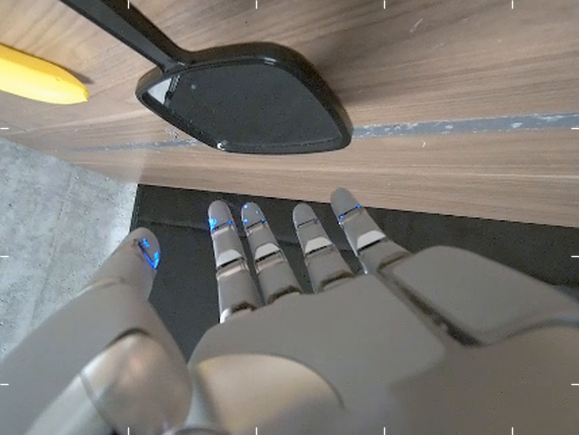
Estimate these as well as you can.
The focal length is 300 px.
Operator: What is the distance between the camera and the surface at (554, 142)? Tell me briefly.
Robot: 9.8 inches, roughly.
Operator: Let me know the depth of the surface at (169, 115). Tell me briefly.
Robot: Maybe 11.9 inches.
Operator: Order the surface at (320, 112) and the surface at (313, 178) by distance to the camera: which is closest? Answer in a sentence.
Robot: The surface at (320, 112) is the nearer one.
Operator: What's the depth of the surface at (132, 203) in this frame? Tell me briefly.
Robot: Around 37.1 inches.
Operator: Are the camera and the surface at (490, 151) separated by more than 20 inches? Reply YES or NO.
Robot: NO.
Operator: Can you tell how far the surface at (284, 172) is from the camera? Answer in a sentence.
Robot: The depth is 17.8 inches.
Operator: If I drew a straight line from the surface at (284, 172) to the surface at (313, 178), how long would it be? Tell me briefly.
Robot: Around 1.8 inches, point to point.
